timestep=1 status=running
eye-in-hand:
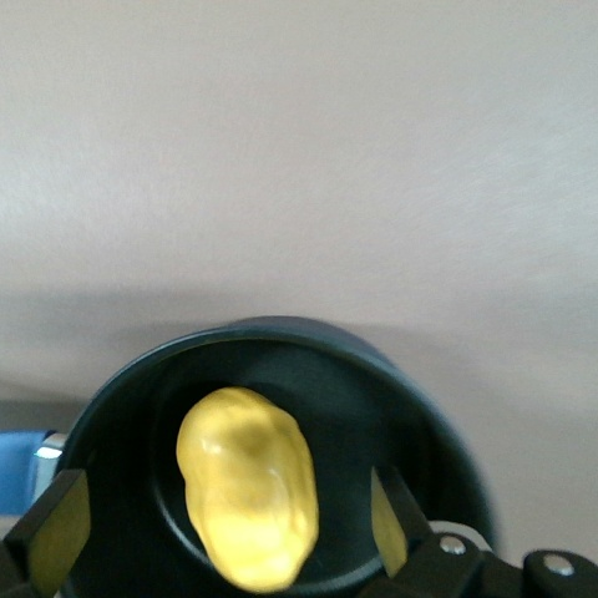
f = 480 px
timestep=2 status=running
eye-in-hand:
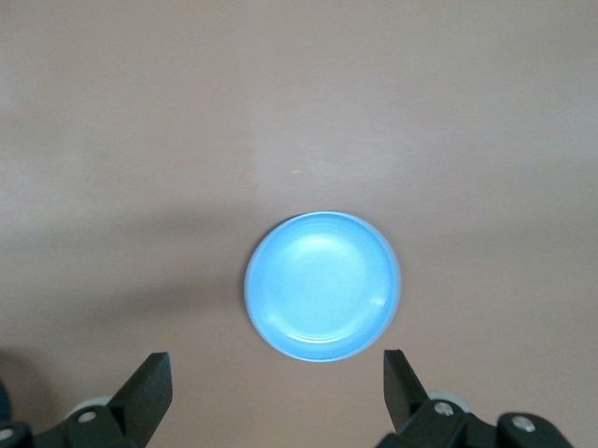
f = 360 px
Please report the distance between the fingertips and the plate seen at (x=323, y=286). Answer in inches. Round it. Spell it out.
thirteen inches
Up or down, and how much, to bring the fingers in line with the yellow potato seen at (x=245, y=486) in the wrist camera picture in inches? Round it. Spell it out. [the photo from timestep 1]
down: one inch
